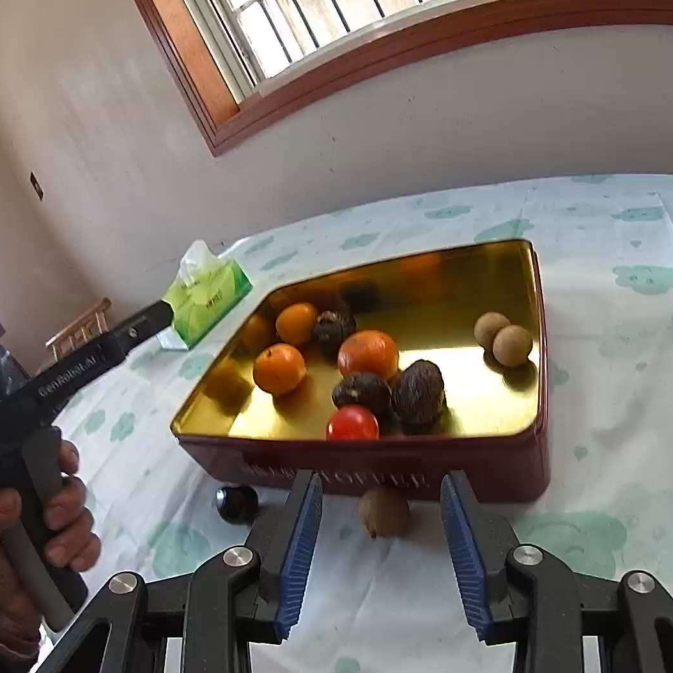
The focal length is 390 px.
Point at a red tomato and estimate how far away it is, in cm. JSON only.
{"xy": [350, 424], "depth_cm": 21.8}
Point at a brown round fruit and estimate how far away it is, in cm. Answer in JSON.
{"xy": [514, 346], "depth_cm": 22.9}
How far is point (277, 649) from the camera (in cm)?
15.6
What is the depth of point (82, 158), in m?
1.109
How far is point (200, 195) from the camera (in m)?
0.988
